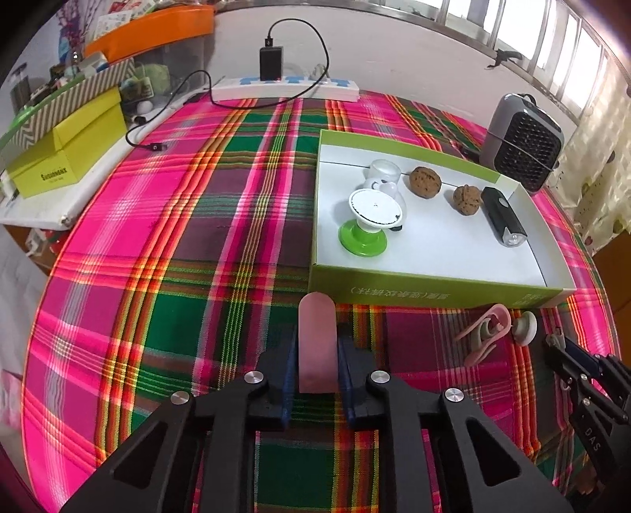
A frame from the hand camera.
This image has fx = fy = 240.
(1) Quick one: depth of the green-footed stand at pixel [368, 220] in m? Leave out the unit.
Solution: 0.130
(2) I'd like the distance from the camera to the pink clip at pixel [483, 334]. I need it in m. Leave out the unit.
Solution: 0.121
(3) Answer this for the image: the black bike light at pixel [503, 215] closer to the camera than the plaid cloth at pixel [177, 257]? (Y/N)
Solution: N
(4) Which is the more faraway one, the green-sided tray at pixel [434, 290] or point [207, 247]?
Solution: point [207, 247]
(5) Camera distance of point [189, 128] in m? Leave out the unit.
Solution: 0.253
